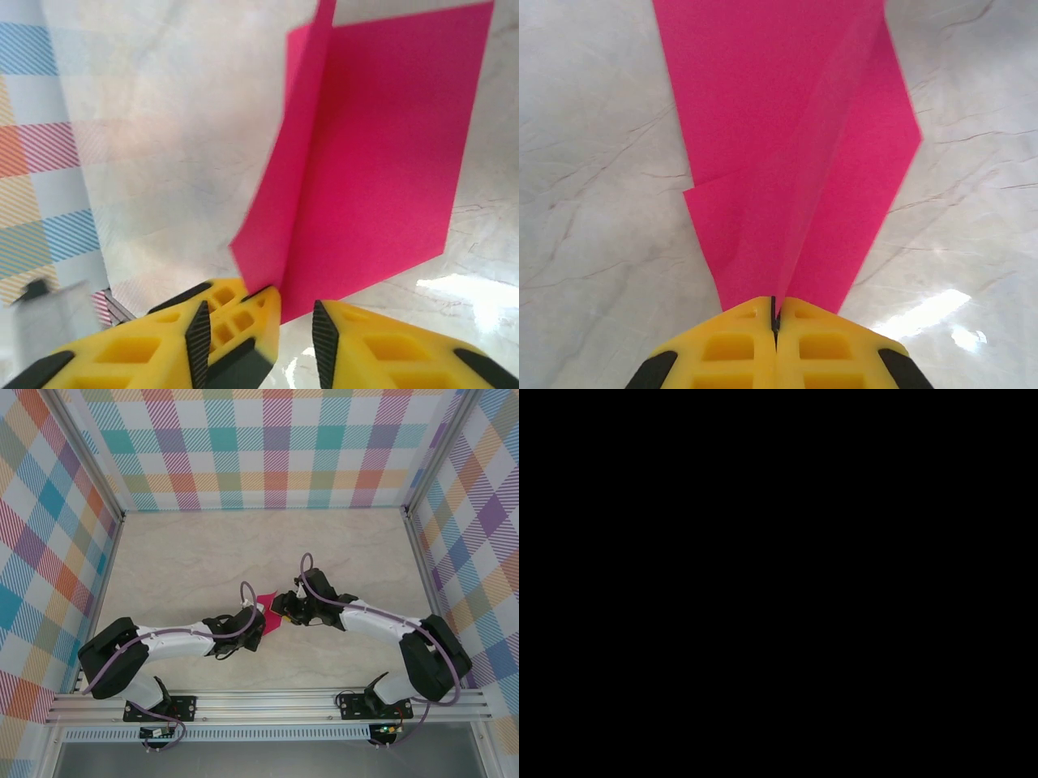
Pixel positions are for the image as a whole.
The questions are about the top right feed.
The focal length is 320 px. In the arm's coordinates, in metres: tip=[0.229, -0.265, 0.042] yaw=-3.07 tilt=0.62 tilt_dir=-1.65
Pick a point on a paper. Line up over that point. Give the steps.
Paper: pixel (787, 146)
Spot straight below the gripper: (768, 301)
Error right in the image ≈ 0.007 m
Error up in the image ≈ 0.060 m
Image right, in the arm's axes = (cos(yaw), sin(yaw)) = (cos(-3.07), sin(-3.07)) = (-0.997, -0.072)
Image up, in the arm's axes = (-sin(yaw), cos(yaw)) = (0.072, -0.997)
Move = error right × image right + error up × image up = 0.007 × (-0.997, -0.072) + 0.060 × (0.072, -0.997) = (-0.003, -0.060) m
Goal = tip + move = (0.229, -0.265) + (-0.003, -0.060) = (0.226, -0.325) m
Distance to move = √((-0.003)² + (-0.060)²) = 0.060 m
Lined up already (within 0.02 m)? 0.060 ≥ 0.02, so no
